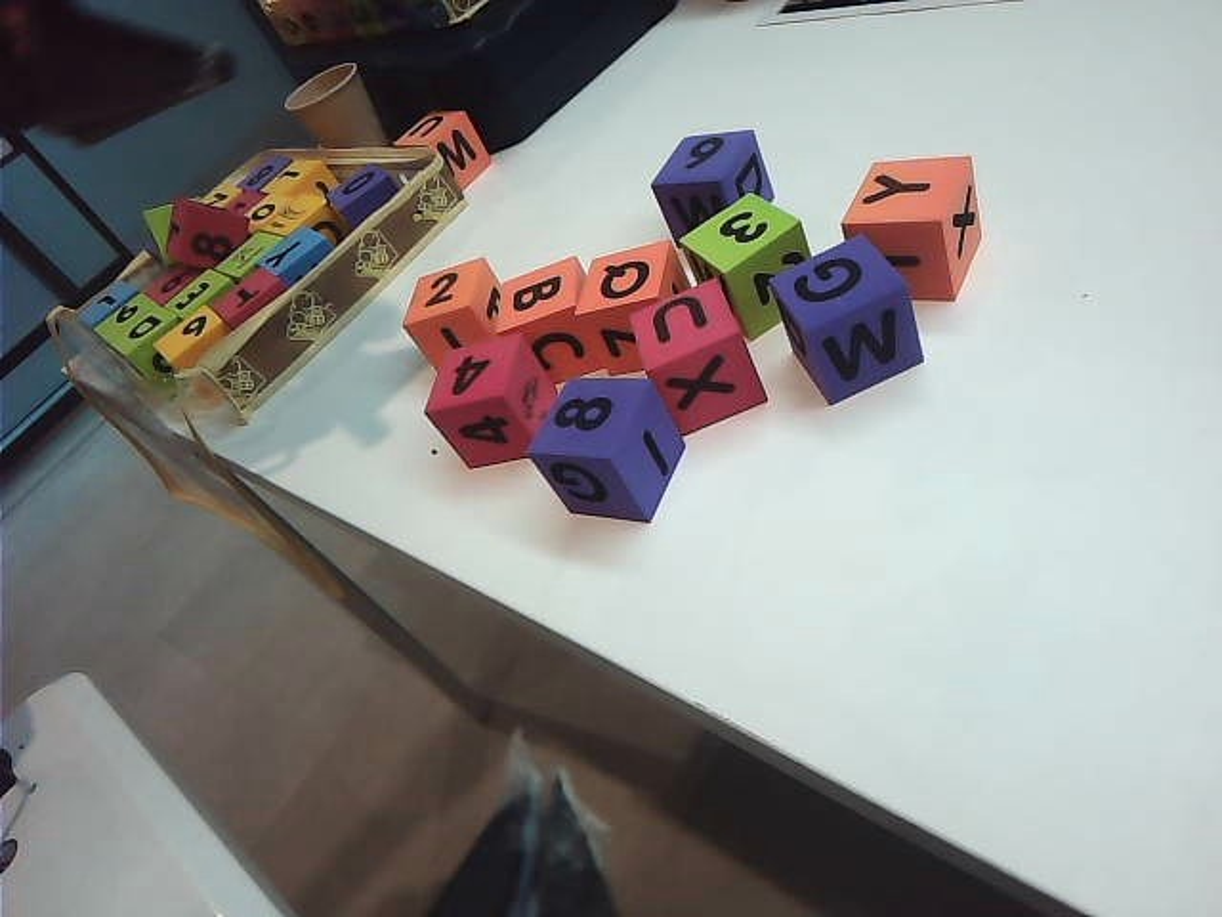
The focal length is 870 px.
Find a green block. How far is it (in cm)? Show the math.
Position in the image: (753, 239)
Edge pixels: (723, 286), (799, 222)
Apparent size = √((799 − 723)² + (286 − 222)²) = 99 px
Real size ≈ 5.1 cm
Distance = focal length × real size ÷ apparent size = 870 × 5.1 ÷ 99 = 44.8 cm
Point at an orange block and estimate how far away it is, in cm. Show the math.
Position in the image: (913, 209)
Edge pixels: (842, 228), (980, 228)
Apparent size = 980 − 842 = 138 px
Real size ≈ 7.3 cm
Distance = focal length × real size ÷ apparent size = 870 × 7.3 ÷ 138 = 46.0 cm
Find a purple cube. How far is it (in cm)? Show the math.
Position in the image: (846, 304)
Edge pixels: (820, 255), (880, 380)
Apparent size = √((880 − 820)² + (380 − 255)²) = 139 px
Real size ≈ 6.8 cm
Distance = focal length × real size ÷ apparent size = 870 × 6.8 ÷ 139 = 42.6 cm
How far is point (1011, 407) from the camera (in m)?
0.39
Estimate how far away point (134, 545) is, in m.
2.08
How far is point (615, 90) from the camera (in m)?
0.78
